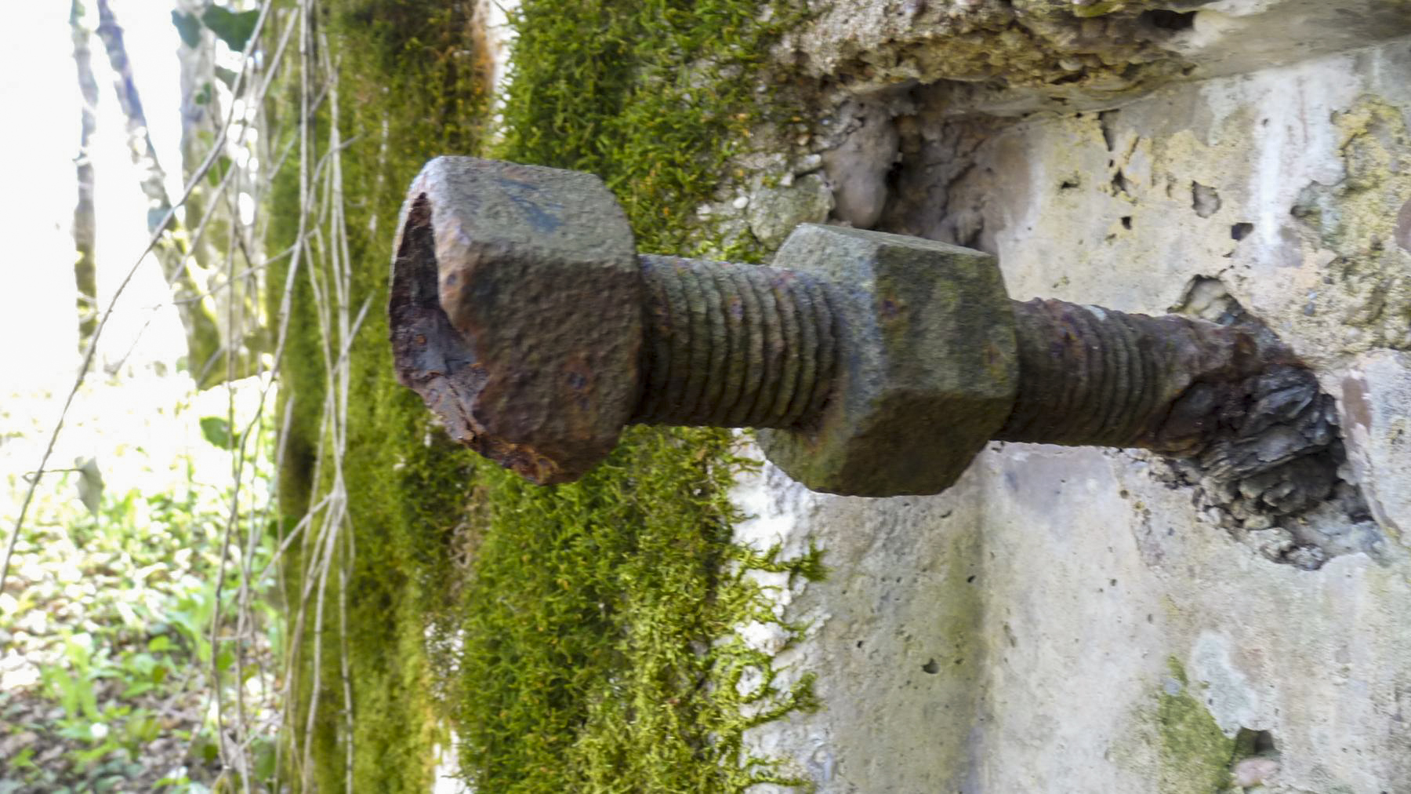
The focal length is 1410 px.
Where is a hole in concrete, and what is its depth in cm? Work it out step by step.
Position in the image: (1274, 458)
Edges: (1192, 280), (1319, 566)
Apparent size = √((1319 − 1192)² + (566 − 280)²) = 313 px
Physical size ≈ 5.5 cm
Depth = focal length × physical size ÷ apparent size = 1410 × 5.5 ÷ 313 = 24.8 cm
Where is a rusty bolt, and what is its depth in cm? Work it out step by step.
Position in the image: (778, 347)
Edges: (397, 298), (1321, 425)
Apparent size = √((1321 − 397)² + (425 − 298)²) = 933 px
Physical size ≈ 14.2 cm
Depth = focal length × physical size ÷ apparent size = 1410 × 14.2 ÷ 933 = 21.5 cm
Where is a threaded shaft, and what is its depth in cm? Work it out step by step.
Position in the image: (1119, 376)
Edges: (1021, 379), (1285, 351)
Apparent size = √((1285 − 1021)² + (379 − 351)²) = 265 px
Physical size ≈ 4.5 cm
Depth = focal length × physical size ÷ apparent size = 1410 × 4.5 ÷ 265 = 23.9 cm
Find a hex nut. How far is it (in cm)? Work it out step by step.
Position in the image: (520, 312)
Edges: (472, 157), (567, 479)
Apparent size = √((567 − 472)² + (479 − 157)²) = 336 px
Physical size ≈ 4.7 cm
Depth = focal length × physical size ÷ apparent size = 1410 × 4.7 ÷ 336 = 19.7 cm
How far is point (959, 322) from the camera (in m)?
0.221
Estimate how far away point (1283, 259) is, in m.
0.247
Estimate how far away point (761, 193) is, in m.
0.313
